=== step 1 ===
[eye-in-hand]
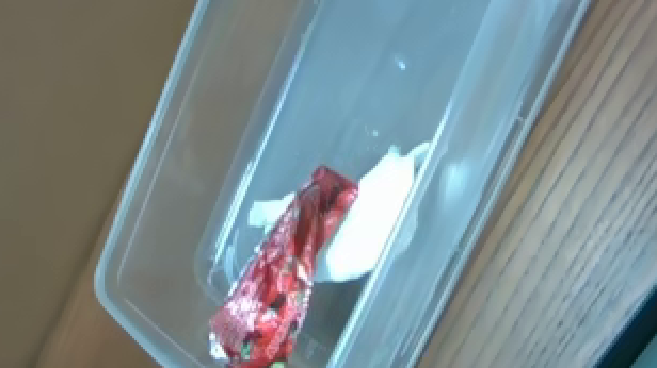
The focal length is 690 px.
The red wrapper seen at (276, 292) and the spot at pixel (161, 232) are 105 millimeters apart.
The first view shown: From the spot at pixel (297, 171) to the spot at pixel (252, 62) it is 82 millimeters.
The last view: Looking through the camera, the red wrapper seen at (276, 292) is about 409 millimeters away.
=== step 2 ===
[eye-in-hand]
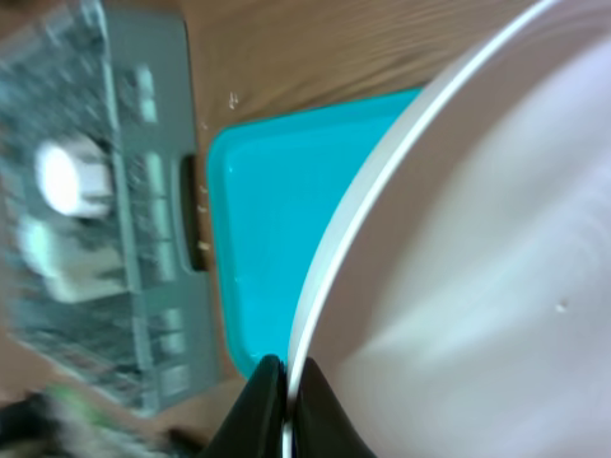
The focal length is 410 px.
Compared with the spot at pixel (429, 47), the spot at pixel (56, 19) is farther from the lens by 141 millimeters.
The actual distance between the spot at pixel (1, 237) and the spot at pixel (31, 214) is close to 129 millimeters.
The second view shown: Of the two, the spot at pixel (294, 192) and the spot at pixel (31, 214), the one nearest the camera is the spot at pixel (294, 192).
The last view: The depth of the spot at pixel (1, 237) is 763 millimeters.
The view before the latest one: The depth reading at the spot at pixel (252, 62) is 479 millimeters.
